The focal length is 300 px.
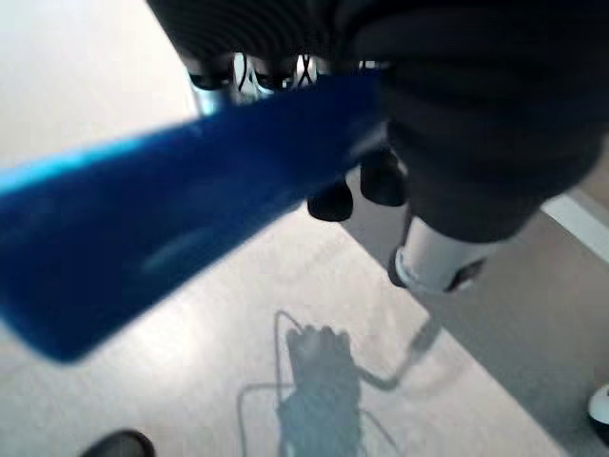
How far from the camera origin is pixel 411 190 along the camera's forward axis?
66 millimetres

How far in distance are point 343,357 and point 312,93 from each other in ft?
0.909

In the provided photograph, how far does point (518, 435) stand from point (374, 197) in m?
0.344

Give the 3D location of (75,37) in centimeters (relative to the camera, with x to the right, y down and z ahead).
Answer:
(-33.3, -29.1, 42.0)

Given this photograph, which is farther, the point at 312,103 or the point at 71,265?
the point at 312,103

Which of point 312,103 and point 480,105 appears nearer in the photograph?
point 480,105

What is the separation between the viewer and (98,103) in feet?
1.224

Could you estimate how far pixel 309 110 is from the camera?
0.246ft

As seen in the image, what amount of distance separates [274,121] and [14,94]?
464 millimetres

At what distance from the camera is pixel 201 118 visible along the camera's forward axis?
0.065 m

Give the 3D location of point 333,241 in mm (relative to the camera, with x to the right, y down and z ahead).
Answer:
(27, -3, 354)

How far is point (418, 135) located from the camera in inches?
2.17

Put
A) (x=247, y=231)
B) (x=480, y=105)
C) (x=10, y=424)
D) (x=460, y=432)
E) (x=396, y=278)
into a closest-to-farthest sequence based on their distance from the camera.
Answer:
(x=480, y=105) → (x=247, y=231) → (x=396, y=278) → (x=10, y=424) → (x=460, y=432)

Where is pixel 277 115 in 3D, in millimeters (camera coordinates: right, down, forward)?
(-8, -31, 72)

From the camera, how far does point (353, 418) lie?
11.07 inches

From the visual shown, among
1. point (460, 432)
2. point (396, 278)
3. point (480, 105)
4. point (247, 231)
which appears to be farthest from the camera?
point (460, 432)

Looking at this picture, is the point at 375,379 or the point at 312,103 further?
the point at 375,379

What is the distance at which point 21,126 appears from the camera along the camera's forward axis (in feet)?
1.082

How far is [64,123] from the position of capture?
0.346 m

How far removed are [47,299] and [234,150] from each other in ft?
0.145

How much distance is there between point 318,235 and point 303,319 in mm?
100

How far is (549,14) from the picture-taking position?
0.112 feet
